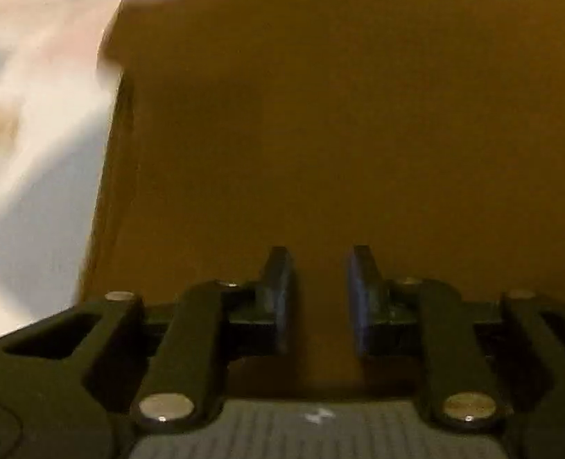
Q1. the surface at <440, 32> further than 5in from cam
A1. yep

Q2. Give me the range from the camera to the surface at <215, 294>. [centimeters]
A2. ~10.4cm

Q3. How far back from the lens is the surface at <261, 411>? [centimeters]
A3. ~7.0cm

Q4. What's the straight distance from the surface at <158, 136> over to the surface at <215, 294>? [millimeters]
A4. ~127mm

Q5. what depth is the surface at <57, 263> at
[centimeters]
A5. ~19.7cm

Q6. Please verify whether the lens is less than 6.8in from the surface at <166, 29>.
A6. nope

